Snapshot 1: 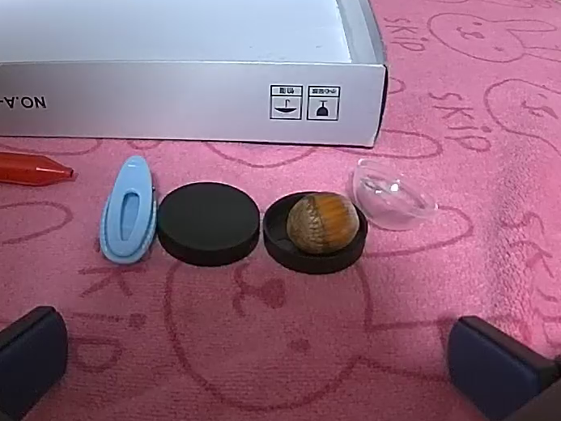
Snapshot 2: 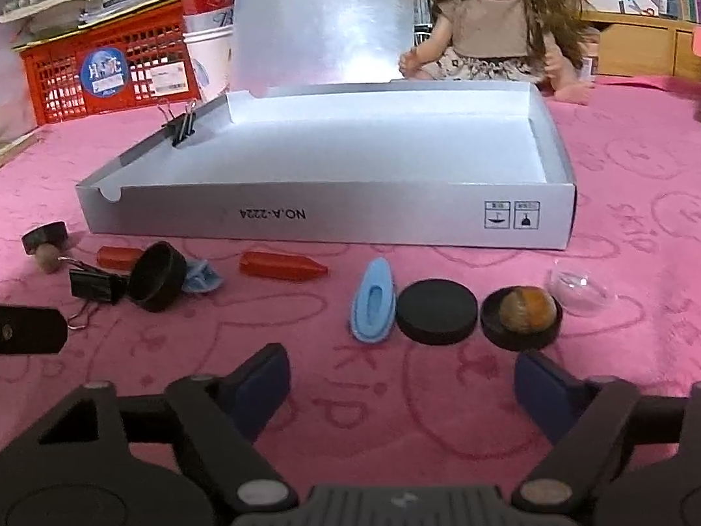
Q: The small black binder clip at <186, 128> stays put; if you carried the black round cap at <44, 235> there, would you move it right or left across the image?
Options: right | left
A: right
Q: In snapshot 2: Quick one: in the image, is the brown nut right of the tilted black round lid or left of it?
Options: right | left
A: right
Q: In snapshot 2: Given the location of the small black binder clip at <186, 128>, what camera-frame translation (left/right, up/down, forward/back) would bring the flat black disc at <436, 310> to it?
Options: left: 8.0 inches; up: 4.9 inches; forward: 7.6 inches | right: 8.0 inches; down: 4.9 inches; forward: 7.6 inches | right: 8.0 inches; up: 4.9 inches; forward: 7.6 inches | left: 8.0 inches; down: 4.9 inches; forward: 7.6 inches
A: left: 8.0 inches; up: 4.9 inches; forward: 7.6 inches
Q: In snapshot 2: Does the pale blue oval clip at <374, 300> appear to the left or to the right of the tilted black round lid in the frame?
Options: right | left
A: right
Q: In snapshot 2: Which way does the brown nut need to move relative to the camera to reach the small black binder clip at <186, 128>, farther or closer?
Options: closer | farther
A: farther
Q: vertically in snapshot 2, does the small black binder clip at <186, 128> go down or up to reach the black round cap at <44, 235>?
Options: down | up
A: down
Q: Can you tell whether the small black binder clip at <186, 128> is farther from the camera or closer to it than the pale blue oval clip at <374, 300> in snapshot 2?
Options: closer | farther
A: farther
